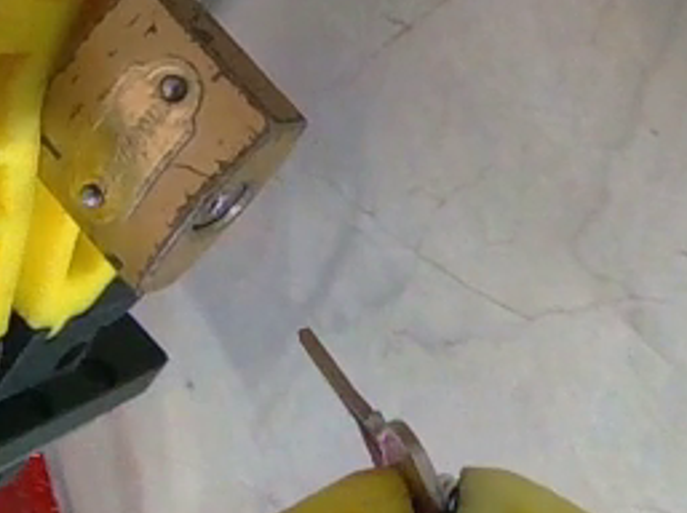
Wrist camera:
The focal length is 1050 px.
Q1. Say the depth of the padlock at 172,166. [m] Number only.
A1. 0.122

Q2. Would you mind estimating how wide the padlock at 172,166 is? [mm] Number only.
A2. 29

